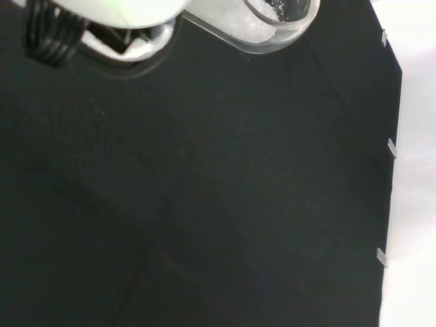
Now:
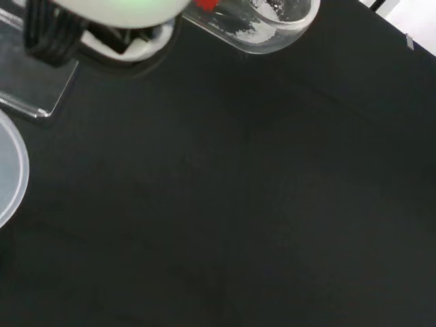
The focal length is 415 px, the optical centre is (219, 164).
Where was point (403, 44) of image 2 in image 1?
[378, 39]
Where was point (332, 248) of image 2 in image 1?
[277, 194]
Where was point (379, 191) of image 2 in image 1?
[325, 159]
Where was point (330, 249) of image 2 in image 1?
[275, 194]
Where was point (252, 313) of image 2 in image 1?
[196, 227]
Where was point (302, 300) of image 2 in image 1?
[241, 231]
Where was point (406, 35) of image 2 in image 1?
[383, 30]
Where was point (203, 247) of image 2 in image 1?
[168, 145]
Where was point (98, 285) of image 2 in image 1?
[51, 138]
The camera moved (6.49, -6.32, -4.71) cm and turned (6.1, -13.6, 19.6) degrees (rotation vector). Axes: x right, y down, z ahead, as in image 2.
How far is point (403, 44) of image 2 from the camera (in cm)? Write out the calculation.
Same point in image 1: (378, 39)
Lens distortion: small
Without the rotation = (378, 39) rotated by (-6.1, 13.6, -19.6) degrees = (444, 7)
Parallax in x = 444 − 403 = 41 px
Pixels from centre = 444 − 219 = 225 px
Depth = (focal length × move right − pixels from centre × move ahead) ÷ parallax = (415 × 6.49 − 225 × (-4.71)) ÷ 41 = (2693.35 − (-1059.75)) ÷ 41 = 3753.1 ÷ 41 = 91.5 cm
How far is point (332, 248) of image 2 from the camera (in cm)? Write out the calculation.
Same point in image 1: (277, 194)
Lens distortion: small
Without the rotation = (277, 194) rotated by (-6.1, 13.6, -19.6) degrees = (398, 201)
Parallax in x = 398 − 332 = 66 px
Pixels from centre = 398 − 219 = 179 px
Depth = (focal length × move right − pixels from centre × move ahead) ÷ parallax = (415 × 6.49 − 179 × (-4.71)) ÷ 66 = (2693.35 − (-843.09)) ÷ 66 = 3536.44 ÷ 66 = 53.6 cm
